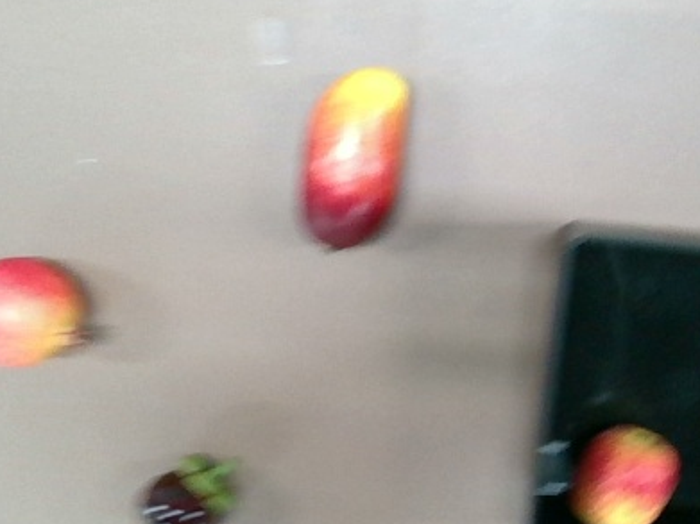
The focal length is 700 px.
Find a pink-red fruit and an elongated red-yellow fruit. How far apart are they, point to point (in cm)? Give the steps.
Pink-red fruit: pixel (17, 310), depth ≈ 47.3 cm
Elongated red-yellow fruit: pixel (353, 154), depth ≈ 43.7 cm
Gap across the image ≈ 25.6 cm
Depth gap = 47.3 − 43.7 = 3.6 cm
Total distance = √(gap across the image² + depth gap²) = √(25.6² + 3.6²) = 25.9 cm
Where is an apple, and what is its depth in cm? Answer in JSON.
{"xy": [625, 480], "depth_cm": 49.2}
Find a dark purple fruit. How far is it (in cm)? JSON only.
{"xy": [187, 498], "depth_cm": 53.0}
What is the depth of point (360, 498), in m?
0.574
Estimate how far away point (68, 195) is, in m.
0.509
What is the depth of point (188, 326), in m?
0.534
